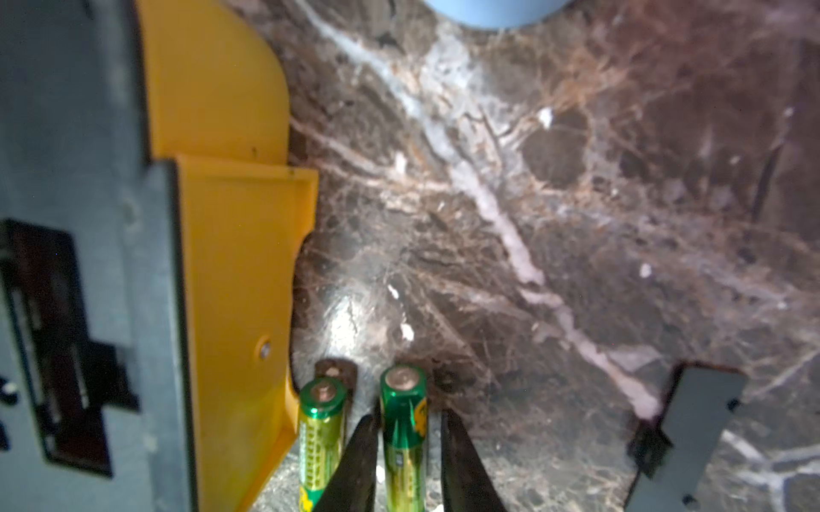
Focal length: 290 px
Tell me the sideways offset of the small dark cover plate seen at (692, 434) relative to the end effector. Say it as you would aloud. Nine centimetres right.
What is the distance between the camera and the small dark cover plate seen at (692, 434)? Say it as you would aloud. Nine centimetres.
